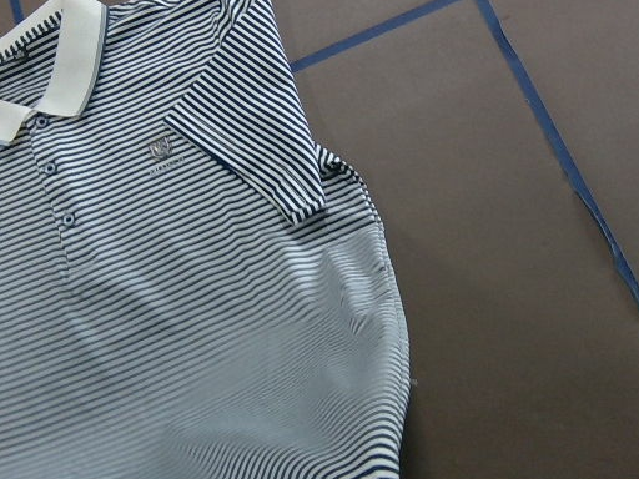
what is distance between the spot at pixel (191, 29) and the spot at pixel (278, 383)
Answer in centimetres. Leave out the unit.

32.6

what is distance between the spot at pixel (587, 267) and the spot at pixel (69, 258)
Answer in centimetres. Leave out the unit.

41.2

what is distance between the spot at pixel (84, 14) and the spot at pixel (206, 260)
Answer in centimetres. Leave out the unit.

26.4

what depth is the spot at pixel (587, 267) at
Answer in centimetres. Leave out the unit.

41.7

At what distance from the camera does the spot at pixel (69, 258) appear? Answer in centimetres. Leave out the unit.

49.1

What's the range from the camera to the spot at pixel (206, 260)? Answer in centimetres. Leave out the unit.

47.0

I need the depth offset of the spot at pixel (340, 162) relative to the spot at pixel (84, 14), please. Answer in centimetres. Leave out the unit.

-7.4

